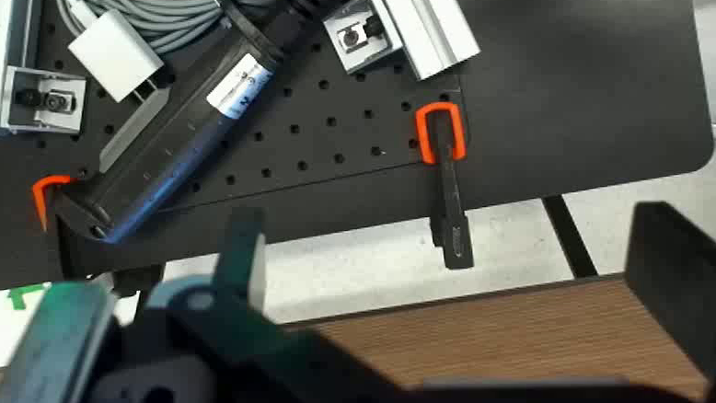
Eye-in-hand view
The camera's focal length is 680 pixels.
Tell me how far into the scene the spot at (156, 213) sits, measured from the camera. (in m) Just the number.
0.550

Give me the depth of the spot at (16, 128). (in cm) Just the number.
51.3

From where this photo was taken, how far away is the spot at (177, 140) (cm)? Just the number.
48.1

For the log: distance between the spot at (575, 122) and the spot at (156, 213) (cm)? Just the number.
34.0

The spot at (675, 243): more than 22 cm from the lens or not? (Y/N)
N

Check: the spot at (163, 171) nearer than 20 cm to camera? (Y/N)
N

